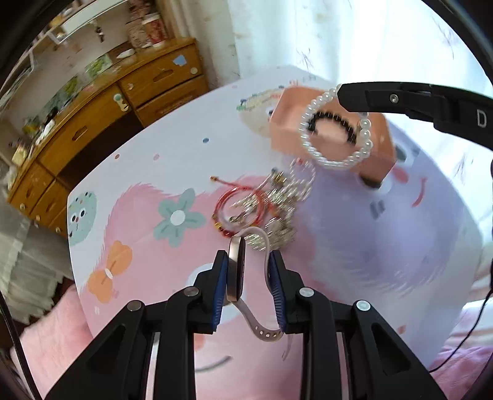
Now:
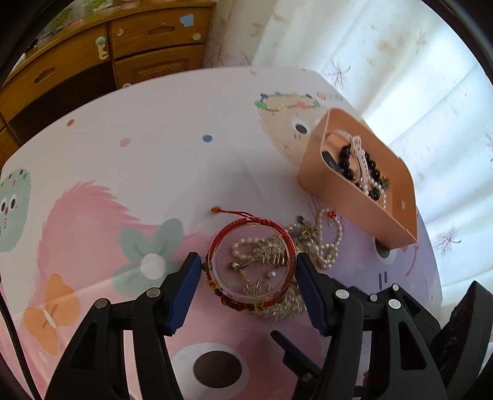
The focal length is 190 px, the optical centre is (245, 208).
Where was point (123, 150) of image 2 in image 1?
[156, 161]
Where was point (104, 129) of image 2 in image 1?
[141, 154]
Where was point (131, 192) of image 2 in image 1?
[164, 181]
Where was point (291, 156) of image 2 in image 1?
[265, 133]
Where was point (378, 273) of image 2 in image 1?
[370, 202]
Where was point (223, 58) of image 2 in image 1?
[220, 81]
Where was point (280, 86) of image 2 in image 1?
[256, 89]
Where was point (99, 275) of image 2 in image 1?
[145, 231]
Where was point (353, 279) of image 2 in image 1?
[337, 208]
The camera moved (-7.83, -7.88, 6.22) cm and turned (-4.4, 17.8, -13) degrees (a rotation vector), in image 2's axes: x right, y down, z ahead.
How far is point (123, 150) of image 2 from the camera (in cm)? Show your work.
Same point in image 1: (156, 161)
Lens distortion: too large to triangulate
Estimated depth ≈ 15.8 cm
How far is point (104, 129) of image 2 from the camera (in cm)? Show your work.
Same point in image 1: (141, 154)
Lens distortion: too large to triangulate
Estimated depth ≈ 15.9 cm
